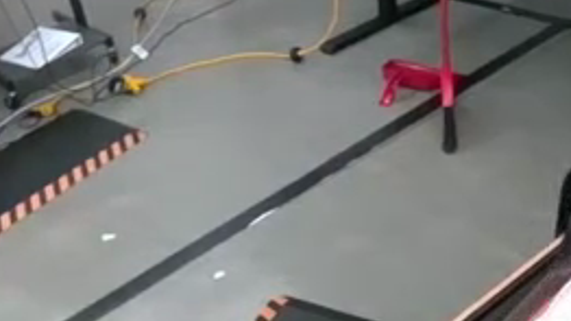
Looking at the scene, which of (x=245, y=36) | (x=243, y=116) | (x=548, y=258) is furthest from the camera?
(x=245, y=36)

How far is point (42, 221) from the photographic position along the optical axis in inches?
89.78

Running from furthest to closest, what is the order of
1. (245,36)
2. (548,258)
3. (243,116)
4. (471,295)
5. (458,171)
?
(245,36) → (243,116) → (458,171) → (471,295) → (548,258)

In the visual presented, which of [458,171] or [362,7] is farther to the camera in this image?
[362,7]

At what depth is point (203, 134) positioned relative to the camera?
263.6 cm

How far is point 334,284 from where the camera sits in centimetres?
191.1

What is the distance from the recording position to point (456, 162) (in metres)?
2.339

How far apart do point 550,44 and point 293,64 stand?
1.034 m

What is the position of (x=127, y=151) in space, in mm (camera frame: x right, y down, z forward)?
(-583, -30, 2587)

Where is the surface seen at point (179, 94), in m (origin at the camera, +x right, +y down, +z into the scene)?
(-0.435, -0.262, 2.914)

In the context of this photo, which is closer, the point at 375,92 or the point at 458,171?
the point at 458,171

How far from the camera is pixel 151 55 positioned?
10.601 feet

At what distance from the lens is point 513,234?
2.020 metres

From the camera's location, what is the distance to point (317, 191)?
2.283 metres

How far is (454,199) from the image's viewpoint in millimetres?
2173

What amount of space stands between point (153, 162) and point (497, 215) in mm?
1176

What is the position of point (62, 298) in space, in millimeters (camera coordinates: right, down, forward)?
(-642, 393, 1960)

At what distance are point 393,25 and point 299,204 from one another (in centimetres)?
133.2

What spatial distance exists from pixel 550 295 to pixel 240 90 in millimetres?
2420

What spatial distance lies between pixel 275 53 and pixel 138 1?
1087 millimetres

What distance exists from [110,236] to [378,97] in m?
1.166

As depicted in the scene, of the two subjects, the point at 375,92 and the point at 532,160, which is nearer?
the point at 532,160

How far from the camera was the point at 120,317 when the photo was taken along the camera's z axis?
73.61 inches
